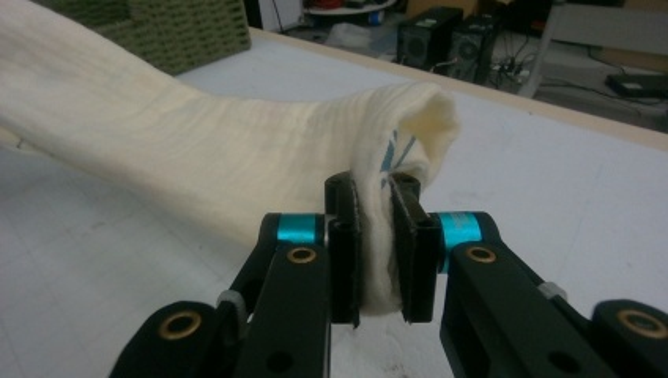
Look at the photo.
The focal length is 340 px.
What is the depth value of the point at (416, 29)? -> Roughly 60.1 in from the viewpoint.
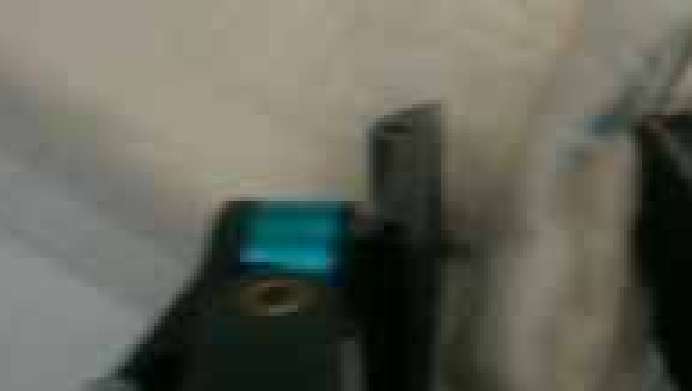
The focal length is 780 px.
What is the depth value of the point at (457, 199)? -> Roughly 3.6 in from the viewpoint.
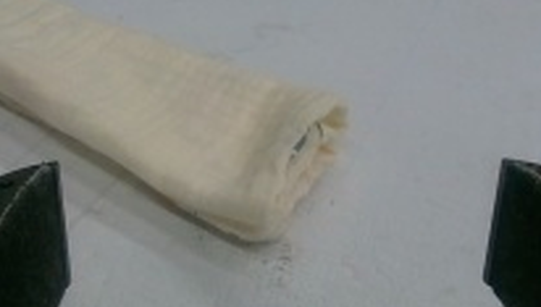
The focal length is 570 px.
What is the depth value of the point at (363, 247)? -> Roughly 8.2 in from the viewpoint.
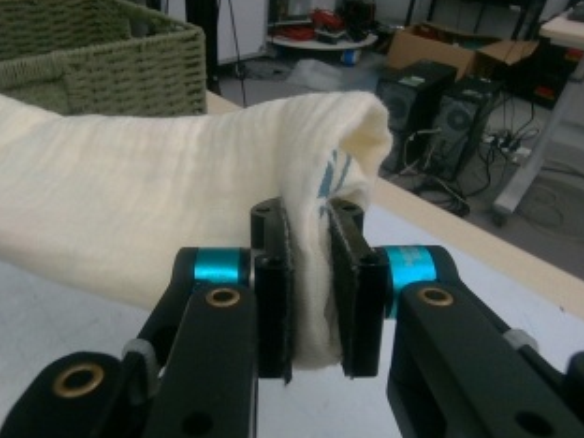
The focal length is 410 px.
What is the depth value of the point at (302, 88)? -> Roughly 96.3 in from the viewpoint.
